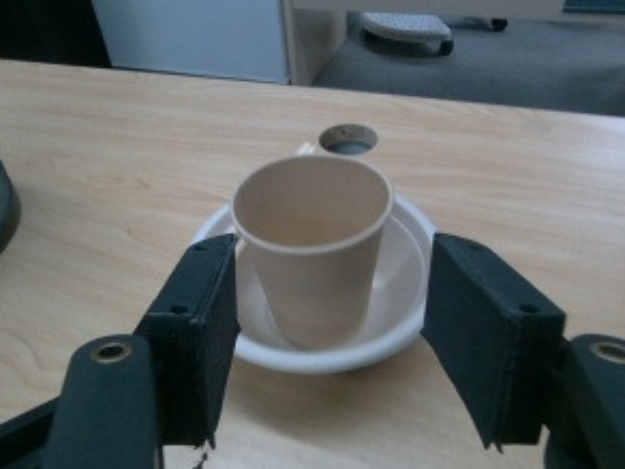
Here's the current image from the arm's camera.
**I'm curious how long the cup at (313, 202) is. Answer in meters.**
0.095 meters.

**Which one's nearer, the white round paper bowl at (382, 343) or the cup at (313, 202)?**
The white round paper bowl.

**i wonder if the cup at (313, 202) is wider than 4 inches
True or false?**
False.

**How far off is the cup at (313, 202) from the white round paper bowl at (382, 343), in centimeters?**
8.0 centimeters.

